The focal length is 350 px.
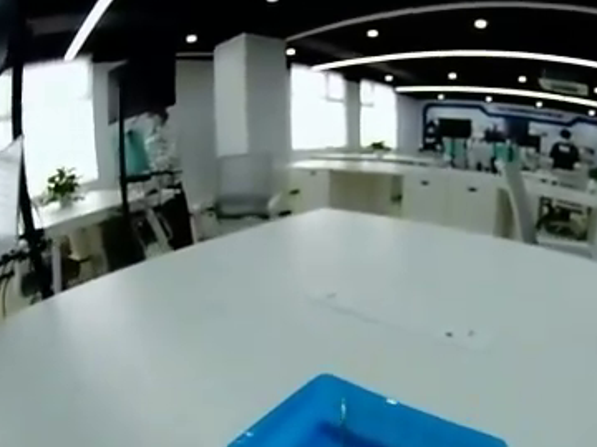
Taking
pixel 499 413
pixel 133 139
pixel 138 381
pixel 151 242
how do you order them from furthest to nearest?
1. pixel 151 242
2. pixel 133 139
3. pixel 138 381
4. pixel 499 413

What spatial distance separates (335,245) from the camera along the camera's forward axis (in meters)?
0.815

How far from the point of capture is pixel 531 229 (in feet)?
3.306

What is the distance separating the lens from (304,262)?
0.716 metres

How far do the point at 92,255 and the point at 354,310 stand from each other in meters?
2.684

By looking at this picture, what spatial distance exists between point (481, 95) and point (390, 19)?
7.465ft

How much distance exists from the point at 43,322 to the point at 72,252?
7.815 feet

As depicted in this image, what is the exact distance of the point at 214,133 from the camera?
464.9 centimetres

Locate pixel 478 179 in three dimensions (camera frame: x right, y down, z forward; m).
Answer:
(1.279, -0.361, 2.294)

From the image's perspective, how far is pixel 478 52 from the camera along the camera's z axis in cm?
376.9

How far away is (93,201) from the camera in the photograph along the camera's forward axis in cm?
238.3

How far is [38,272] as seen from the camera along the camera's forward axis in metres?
0.737

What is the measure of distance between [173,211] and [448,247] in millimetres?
2191

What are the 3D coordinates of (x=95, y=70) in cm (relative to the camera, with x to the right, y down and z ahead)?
(-267.4, -211.9, 374.3)

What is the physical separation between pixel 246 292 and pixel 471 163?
16.227ft

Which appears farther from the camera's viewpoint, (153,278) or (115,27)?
(115,27)

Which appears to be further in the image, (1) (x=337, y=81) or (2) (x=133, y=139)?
(1) (x=337, y=81)

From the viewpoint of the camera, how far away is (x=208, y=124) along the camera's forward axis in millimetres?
4573

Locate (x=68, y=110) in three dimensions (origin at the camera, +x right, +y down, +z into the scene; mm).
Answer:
(-2912, -1565, 3603)

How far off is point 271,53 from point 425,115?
9.960 ft

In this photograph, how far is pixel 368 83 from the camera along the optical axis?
5763mm

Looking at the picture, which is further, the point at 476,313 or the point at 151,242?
the point at 151,242

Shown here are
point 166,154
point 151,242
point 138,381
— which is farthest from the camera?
point 151,242
